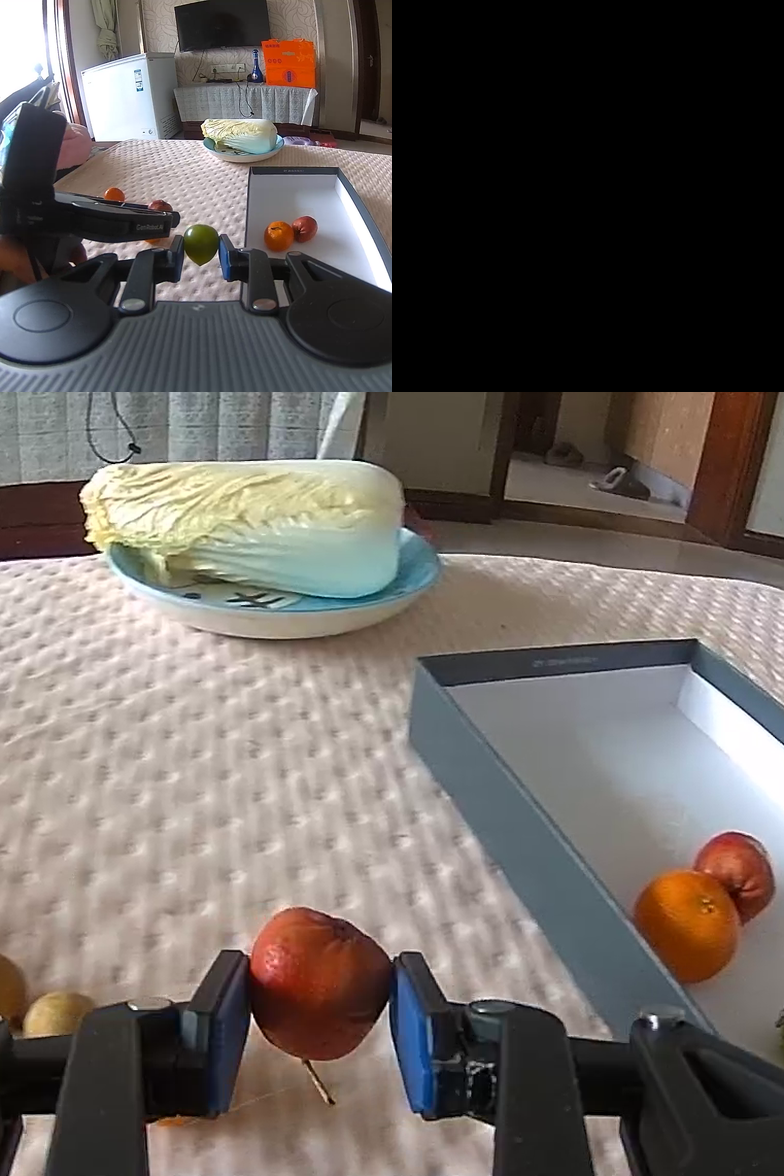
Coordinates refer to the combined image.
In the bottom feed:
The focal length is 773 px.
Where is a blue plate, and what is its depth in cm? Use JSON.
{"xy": [417, 584], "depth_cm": 43.4}
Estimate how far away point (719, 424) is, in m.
2.269
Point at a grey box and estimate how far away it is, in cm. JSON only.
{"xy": [490, 764], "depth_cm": 27.8}
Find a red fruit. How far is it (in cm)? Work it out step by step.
Location: (319, 996)
Edge pixels: (256, 938), (368, 1033)
Size in pixels = √((368 − 256)² + (1033 − 938)²) = 147 px
Actual size ≈ 2.8 cm
Distance from the camera = focal length × actual size / size in pixels = 773 × 2.8 / 147 = 14.7 cm
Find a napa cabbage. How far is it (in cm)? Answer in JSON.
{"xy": [242, 527], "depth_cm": 42.1}
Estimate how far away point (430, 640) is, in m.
0.439
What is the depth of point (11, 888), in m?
0.259
